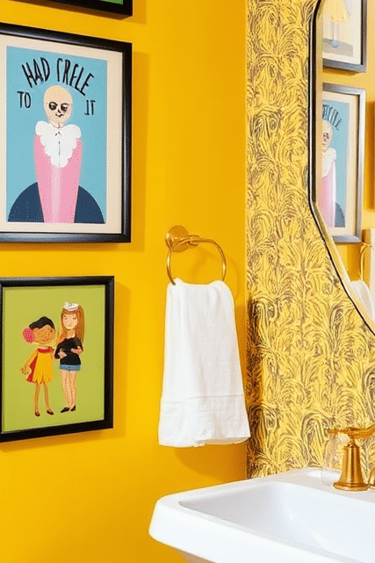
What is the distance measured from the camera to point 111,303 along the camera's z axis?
2471mm

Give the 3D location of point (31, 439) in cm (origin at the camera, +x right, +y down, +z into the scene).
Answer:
(-36, 36, 237)

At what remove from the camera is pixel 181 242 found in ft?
8.57

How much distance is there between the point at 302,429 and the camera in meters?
2.57

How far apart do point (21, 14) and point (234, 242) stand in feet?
2.67

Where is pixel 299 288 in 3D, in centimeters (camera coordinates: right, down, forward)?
(28, 2, 259)

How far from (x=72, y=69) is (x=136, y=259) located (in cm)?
48

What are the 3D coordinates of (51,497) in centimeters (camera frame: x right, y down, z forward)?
(-32, 50, 240)

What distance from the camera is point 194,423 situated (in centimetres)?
249

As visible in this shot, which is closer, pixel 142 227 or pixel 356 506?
pixel 356 506

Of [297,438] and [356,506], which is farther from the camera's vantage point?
[297,438]

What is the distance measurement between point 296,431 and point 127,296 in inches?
21.5

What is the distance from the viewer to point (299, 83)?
258 cm

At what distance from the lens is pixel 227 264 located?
273 cm

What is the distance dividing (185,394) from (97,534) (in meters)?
0.40

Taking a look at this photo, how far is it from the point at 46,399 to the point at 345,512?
0.73 m

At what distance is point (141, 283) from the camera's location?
2.56 m

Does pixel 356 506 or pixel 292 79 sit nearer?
pixel 356 506

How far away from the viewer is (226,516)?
7.16 feet

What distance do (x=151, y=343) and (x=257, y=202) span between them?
1.58ft

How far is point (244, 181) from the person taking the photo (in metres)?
2.77
